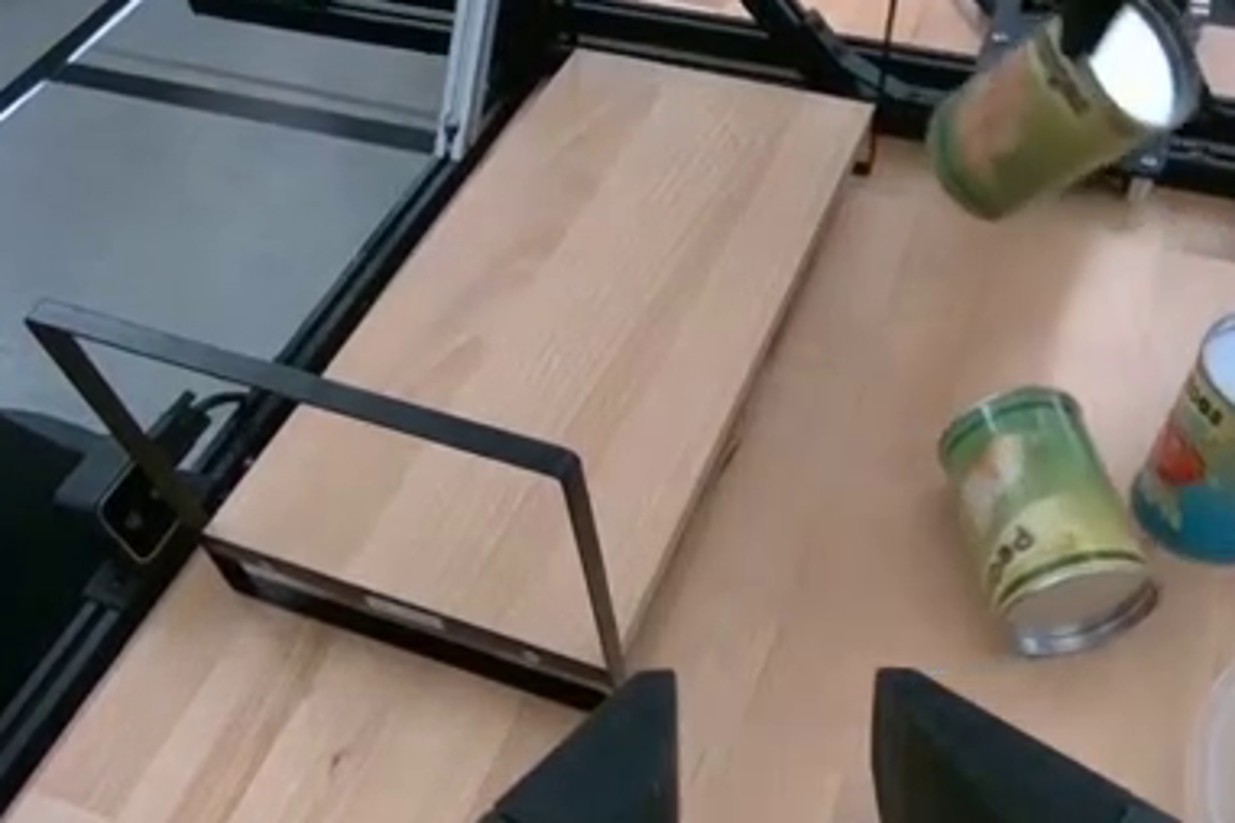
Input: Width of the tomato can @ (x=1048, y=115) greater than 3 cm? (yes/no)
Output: yes
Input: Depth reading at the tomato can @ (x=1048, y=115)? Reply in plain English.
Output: 44.5 cm.
